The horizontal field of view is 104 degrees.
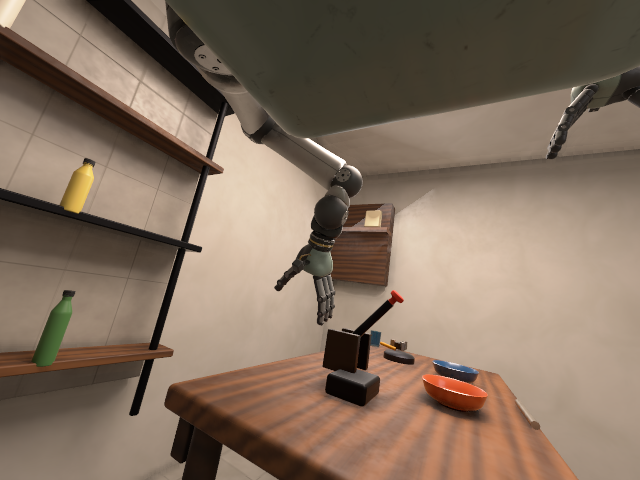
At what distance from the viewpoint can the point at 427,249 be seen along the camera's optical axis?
2.68 meters

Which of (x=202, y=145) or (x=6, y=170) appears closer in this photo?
(x=6, y=170)

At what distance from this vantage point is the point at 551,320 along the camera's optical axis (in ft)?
6.80

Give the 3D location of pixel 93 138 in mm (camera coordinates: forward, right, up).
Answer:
(1038, -936, 420)

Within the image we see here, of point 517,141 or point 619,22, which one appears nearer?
point 619,22

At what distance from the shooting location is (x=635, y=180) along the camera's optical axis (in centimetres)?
207.0

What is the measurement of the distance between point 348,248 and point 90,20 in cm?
249.7

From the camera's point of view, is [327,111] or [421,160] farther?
[421,160]

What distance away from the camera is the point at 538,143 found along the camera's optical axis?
224.0 centimetres

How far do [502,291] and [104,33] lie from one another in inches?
123.64

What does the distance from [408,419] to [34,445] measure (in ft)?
4.61

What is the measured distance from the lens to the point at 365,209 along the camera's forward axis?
9.735 ft

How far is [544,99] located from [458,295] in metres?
1.69

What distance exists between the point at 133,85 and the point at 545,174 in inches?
127.11

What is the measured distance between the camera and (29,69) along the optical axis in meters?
0.83

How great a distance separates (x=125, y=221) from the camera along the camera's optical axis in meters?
1.15

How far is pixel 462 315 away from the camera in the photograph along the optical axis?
2.37 m

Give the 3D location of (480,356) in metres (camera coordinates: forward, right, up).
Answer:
(2.225, 1.423, -1.033)

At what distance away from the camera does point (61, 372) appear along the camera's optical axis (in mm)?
977

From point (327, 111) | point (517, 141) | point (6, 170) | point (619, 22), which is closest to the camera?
point (619, 22)

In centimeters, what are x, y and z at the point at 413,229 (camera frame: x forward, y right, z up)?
(280.9, 104.6, 11.7)

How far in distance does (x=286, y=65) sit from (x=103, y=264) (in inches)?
52.06

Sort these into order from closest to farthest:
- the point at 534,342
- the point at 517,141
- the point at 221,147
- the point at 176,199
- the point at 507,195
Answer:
the point at 176,199 < the point at 221,147 < the point at 534,342 < the point at 517,141 < the point at 507,195
